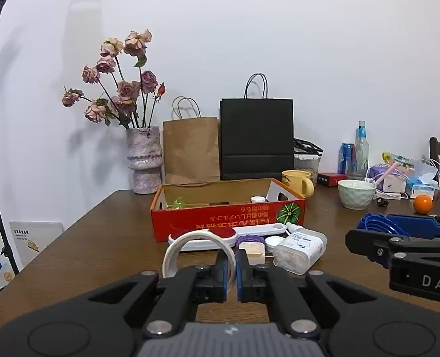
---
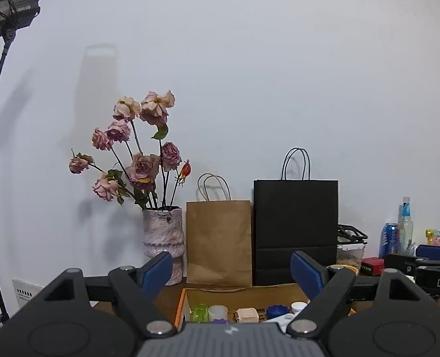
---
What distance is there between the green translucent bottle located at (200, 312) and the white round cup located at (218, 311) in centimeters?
about 4.1 cm
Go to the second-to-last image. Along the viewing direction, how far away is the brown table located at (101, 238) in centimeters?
about 50.6 cm
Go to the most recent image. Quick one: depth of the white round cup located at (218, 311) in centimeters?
about 50.3 cm
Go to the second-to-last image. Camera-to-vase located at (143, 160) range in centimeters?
about 83.9 cm
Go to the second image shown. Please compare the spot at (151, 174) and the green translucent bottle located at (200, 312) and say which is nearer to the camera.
the green translucent bottle located at (200, 312)
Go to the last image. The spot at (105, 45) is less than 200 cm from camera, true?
yes
